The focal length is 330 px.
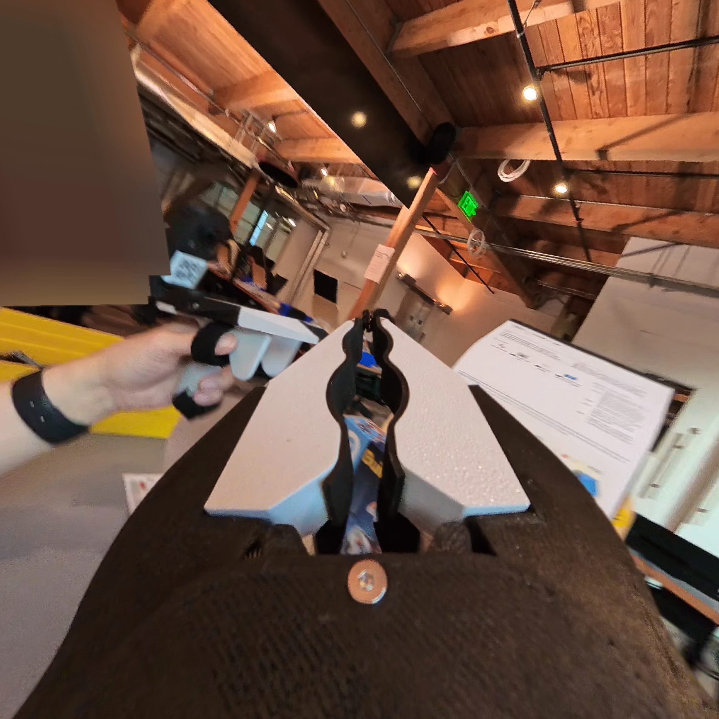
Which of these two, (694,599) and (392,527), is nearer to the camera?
(392,527)

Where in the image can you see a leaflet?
(140,485)

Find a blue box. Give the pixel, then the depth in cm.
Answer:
(364, 442), 46.4 cm

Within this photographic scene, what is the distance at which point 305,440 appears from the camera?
3.13 inches

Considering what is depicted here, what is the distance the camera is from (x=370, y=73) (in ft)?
9.242

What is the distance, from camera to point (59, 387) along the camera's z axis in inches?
10.91

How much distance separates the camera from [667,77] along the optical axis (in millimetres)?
2132

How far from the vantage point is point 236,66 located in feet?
15.767

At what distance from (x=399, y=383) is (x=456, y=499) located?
39 mm

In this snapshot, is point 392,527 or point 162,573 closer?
point 162,573

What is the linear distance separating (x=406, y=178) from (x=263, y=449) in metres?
4.009

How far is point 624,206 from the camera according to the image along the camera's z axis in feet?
11.451

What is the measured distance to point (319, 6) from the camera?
239.6 centimetres

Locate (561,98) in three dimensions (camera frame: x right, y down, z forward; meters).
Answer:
(1.715, -2.205, 2.674)

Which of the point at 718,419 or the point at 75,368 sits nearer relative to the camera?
the point at 75,368

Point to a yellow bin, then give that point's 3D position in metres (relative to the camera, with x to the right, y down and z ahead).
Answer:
(39, 338), at (-0.567, -0.038, 0.621)

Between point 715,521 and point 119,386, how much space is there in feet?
15.501

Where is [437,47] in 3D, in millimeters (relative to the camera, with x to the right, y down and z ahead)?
(613, -2415, 2480)

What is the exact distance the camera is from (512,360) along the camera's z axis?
0.569 metres

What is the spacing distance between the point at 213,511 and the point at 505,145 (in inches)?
161.97
